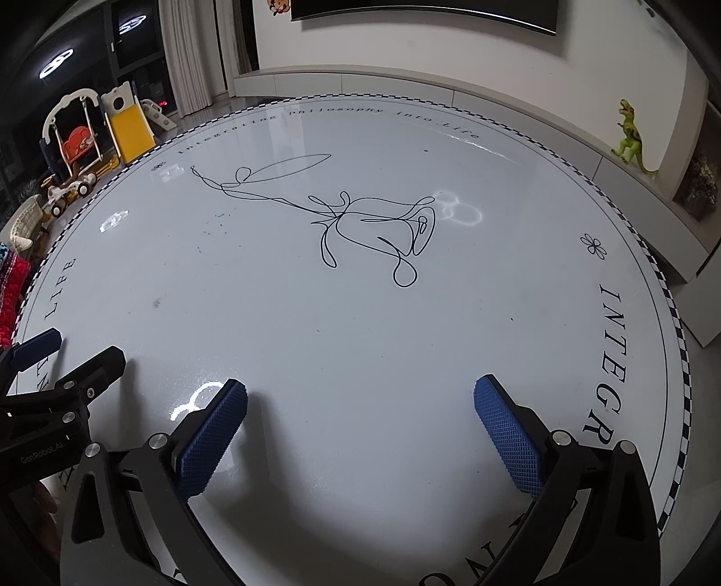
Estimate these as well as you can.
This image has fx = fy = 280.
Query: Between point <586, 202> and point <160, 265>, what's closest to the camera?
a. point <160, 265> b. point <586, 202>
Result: a
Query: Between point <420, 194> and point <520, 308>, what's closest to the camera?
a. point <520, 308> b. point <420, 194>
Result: a
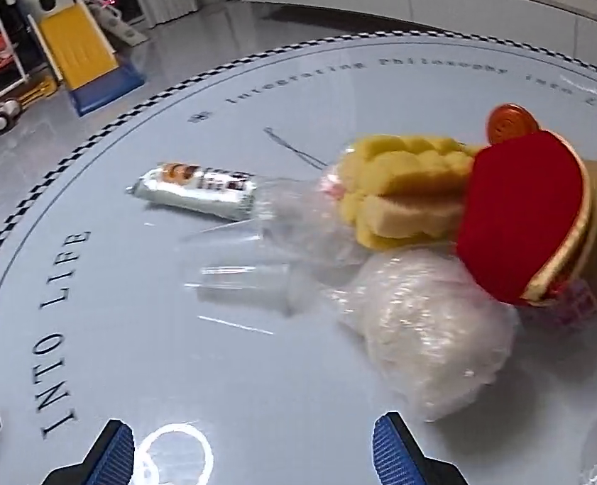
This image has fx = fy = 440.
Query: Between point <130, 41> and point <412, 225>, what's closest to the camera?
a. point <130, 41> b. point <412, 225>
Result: b
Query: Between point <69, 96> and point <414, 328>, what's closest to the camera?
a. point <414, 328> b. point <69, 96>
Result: a
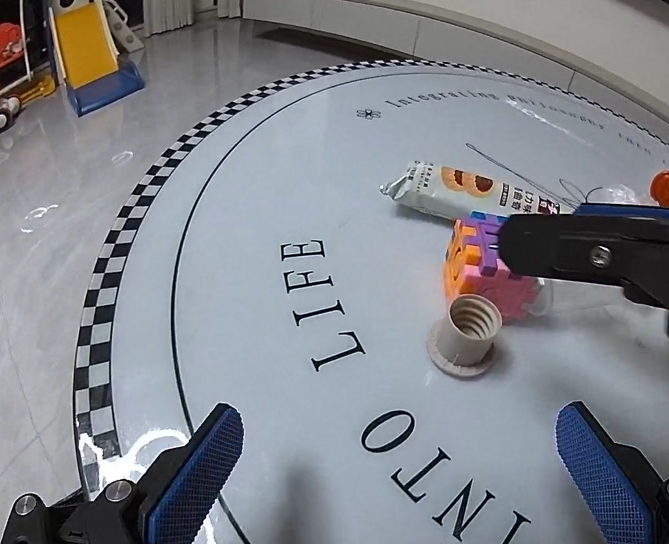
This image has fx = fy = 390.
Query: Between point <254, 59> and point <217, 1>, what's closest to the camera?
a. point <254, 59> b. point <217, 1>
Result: a
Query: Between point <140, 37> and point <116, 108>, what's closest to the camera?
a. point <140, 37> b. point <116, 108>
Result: b
